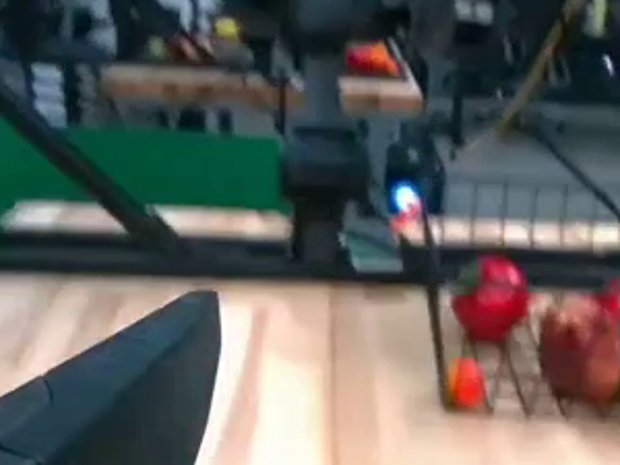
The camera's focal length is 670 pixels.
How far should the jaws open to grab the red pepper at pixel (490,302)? Close to 5.9 centimeters.
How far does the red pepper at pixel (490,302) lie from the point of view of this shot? Depth: 56.5 centimeters.
